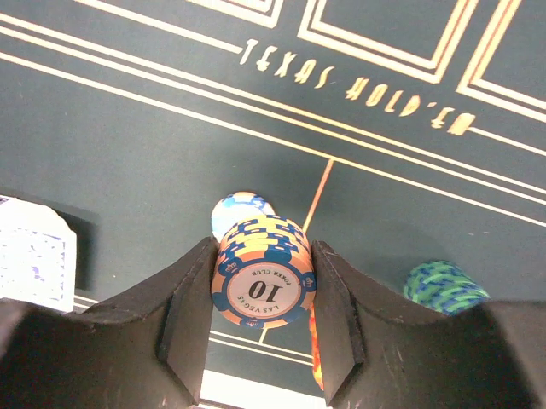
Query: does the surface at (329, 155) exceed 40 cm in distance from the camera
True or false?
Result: False.
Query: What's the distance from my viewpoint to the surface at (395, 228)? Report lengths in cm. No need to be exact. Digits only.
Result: 21
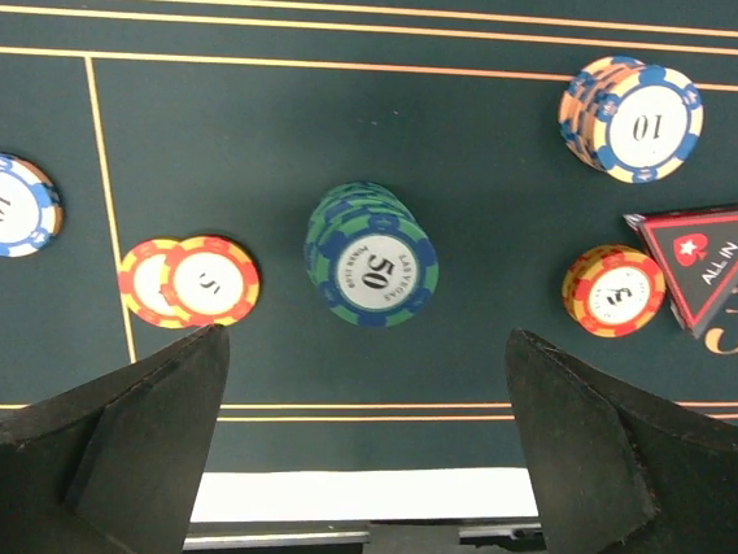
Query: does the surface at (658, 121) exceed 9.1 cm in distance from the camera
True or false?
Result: True.
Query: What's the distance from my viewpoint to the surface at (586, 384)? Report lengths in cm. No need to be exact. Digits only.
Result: 10
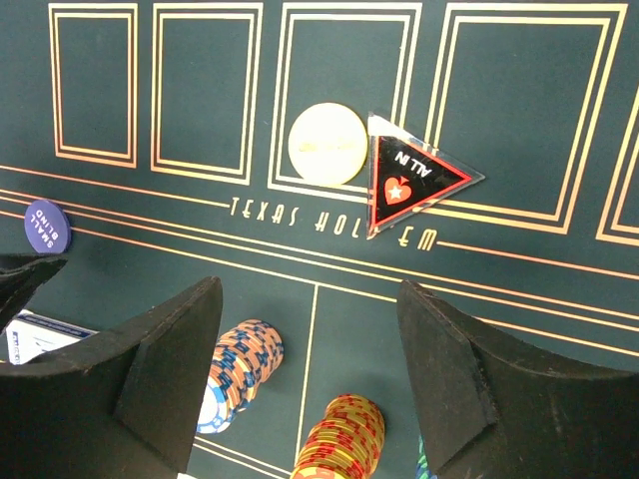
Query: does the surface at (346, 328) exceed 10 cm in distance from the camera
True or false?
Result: True.
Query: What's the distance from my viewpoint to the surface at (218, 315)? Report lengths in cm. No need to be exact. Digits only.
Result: 14
